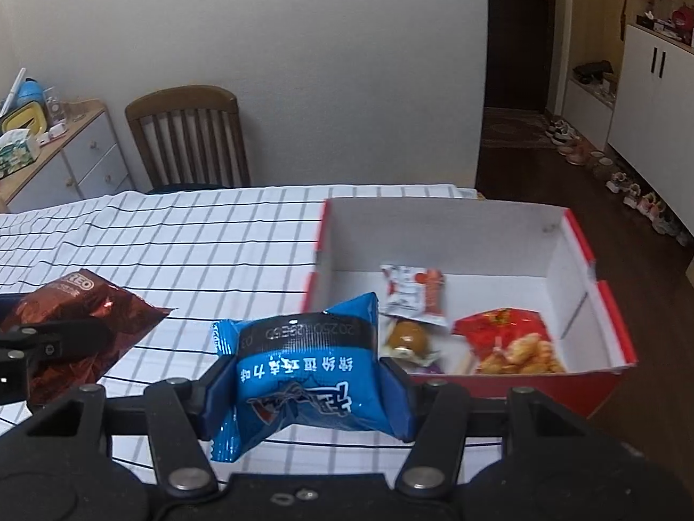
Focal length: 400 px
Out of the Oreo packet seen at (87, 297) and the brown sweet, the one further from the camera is the brown sweet.
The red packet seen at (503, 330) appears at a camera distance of 0.322m.
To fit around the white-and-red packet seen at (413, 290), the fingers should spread 0.061m.
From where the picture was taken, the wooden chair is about 1.241m away.
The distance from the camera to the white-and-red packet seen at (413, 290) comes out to 0.403m.
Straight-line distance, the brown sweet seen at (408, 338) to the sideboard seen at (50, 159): 1.066m.
